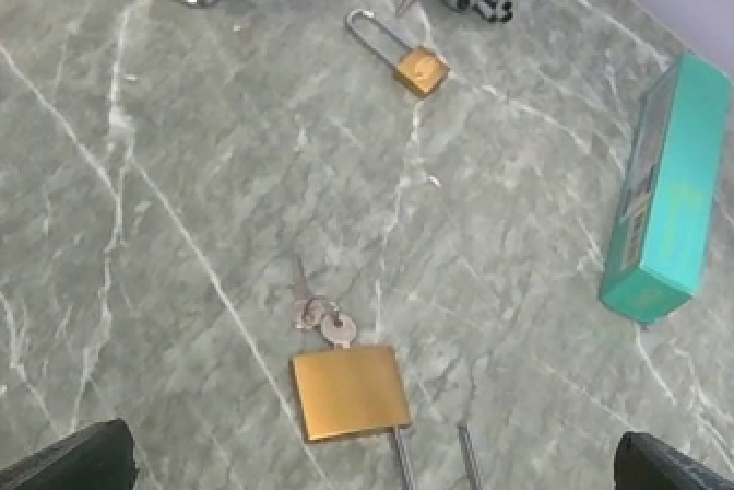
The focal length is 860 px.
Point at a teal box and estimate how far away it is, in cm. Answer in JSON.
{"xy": [658, 243], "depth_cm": 50.3}
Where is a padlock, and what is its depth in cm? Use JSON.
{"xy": [420, 68], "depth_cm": 54.5}
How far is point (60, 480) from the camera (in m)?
0.12
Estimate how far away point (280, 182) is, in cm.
49.2
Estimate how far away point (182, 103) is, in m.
0.49
